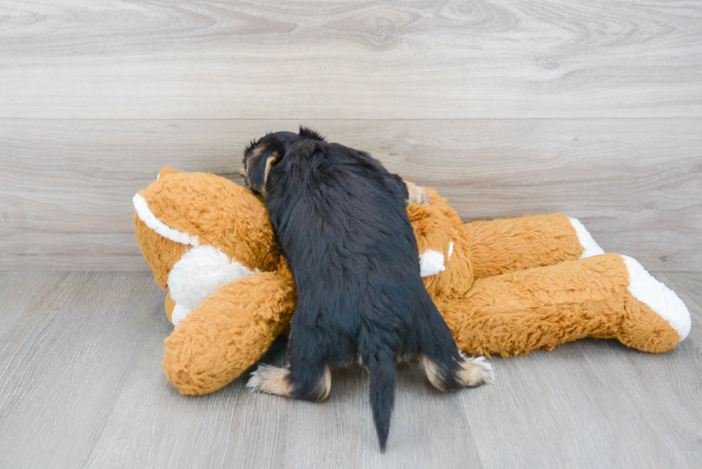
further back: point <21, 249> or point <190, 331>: point <21, 249>
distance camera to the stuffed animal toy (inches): 28
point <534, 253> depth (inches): 30
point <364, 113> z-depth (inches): 31
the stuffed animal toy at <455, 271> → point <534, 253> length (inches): 5
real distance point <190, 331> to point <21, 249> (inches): 15
